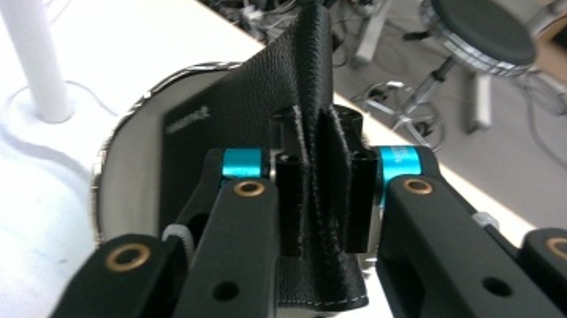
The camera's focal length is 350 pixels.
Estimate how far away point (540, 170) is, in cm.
150.1
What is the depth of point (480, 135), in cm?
150.7
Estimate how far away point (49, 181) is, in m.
0.209
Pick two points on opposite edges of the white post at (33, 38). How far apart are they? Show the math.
Actual size ~ 2.0 cm
Edge pixels: (14, 46), (50, 33)
Apparent size = sqrt((50 - 14)**2 + (46 - 33)**2) = 38 px
